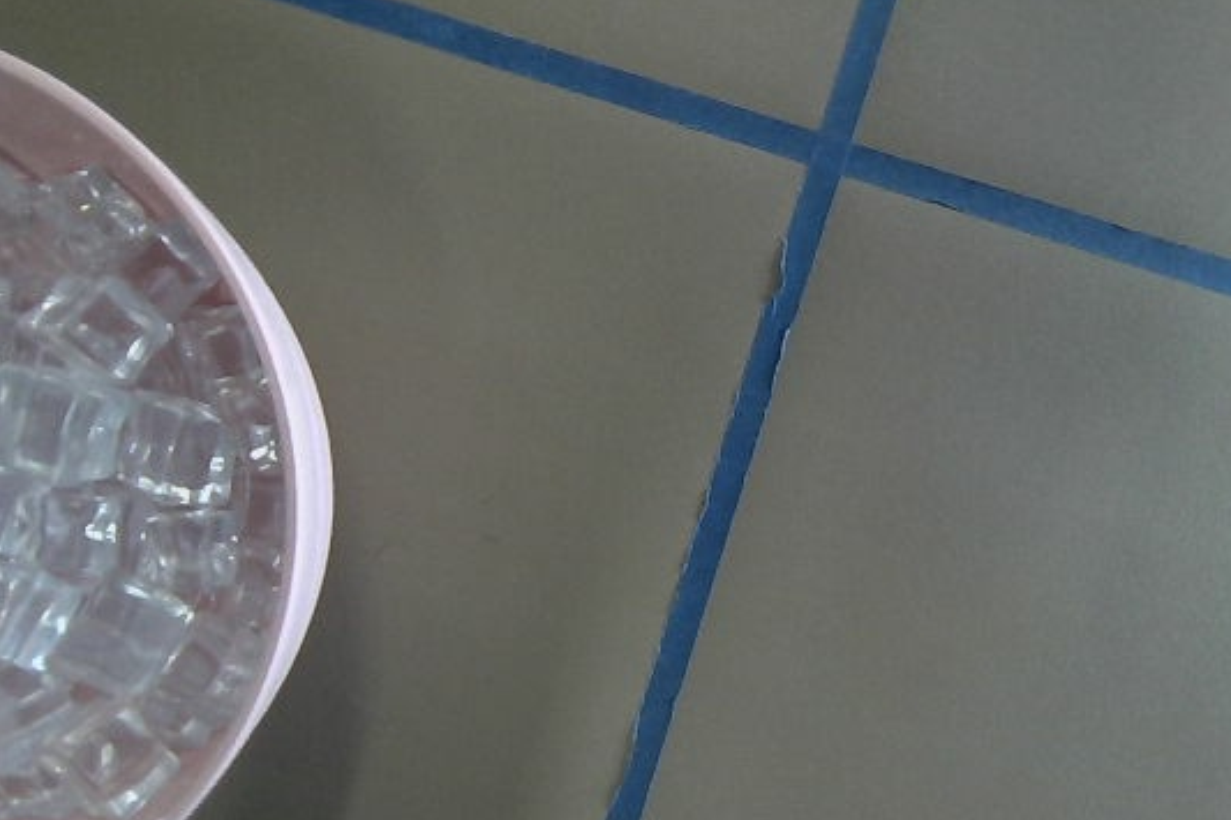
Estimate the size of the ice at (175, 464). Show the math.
Physical span ~ 2.5 cm
Opposite edges: (170, 501), (186, 401)
Span in the image = sqrt((186 - 170)**2 + (501 - 401)**2) = 101 px
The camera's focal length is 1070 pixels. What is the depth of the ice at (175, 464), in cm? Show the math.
Depth = focal length * physical span / span in the image = 1070 * 2.5 / 101 = 26.5 cm
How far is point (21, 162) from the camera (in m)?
0.266
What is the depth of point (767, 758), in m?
0.322
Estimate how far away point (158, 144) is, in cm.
31.3
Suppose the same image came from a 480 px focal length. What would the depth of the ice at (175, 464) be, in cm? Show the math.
Depth = focal length * physical span / span in the image = 480 * 2.5 / 101 = 11.9 cm
